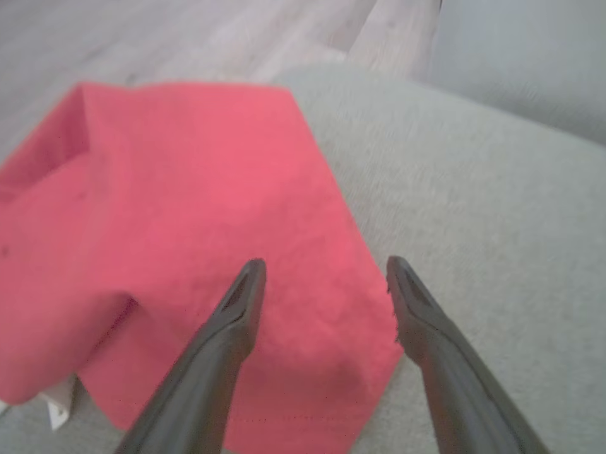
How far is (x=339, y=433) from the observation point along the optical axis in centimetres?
12.2

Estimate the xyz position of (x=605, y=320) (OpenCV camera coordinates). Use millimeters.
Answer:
(170, 52, 153)

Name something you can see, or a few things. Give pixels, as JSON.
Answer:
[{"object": "red garment", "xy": [173, 209]}]

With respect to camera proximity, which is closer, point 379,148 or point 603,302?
point 603,302

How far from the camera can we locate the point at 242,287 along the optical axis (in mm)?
92

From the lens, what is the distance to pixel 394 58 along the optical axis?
40.75 inches

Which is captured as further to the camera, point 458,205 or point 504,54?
point 504,54

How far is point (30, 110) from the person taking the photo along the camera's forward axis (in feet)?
2.532

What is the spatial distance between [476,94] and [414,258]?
1.281 feet

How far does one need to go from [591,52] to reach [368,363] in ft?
1.863

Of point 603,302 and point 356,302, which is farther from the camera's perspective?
point 603,302

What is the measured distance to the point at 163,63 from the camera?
0.908 metres

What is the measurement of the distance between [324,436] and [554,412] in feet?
0.361

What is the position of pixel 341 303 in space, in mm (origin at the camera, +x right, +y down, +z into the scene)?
(16, 32, 127)

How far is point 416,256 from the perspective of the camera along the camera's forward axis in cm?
17.3

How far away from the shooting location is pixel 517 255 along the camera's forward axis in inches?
6.92

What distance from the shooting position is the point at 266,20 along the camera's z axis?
109.4 cm

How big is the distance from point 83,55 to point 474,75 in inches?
40.21
